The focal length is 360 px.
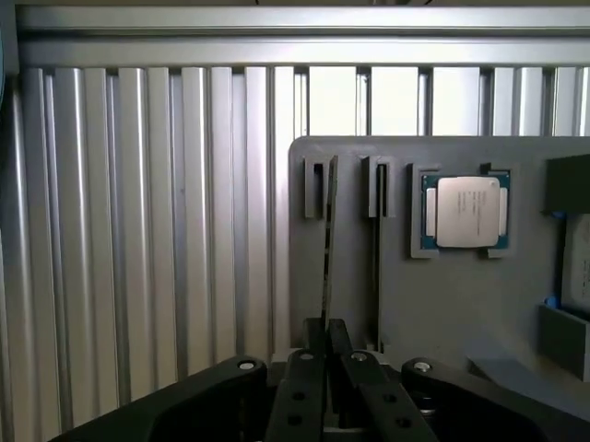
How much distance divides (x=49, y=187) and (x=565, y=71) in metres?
0.340

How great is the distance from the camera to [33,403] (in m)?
0.238

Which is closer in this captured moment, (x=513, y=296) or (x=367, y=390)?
(x=367, y=390)

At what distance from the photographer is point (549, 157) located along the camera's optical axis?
0.737 ft

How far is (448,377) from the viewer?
0.095 meters

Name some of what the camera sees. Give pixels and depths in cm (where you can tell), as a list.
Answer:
- grey holder plate (351, 285): 22.9 cm
- ram (327, 239)
- processor chip (464, 212): 21.3 cm

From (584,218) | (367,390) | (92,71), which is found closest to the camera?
(367,390)

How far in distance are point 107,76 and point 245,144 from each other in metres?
0.099

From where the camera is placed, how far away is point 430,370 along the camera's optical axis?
10.0 centimetres

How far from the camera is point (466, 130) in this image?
9.08 inches

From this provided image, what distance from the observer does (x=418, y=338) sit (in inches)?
9.10

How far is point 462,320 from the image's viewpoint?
0.231m

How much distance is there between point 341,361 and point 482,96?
0.674 ft

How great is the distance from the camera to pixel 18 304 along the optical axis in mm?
235

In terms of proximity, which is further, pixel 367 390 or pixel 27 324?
pixel 27 324

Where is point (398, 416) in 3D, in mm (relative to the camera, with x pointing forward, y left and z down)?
(75, -22, 40)

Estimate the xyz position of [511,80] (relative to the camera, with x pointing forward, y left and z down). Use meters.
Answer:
(0.230, -0.139, -0.093)

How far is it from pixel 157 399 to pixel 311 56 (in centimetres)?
21.0
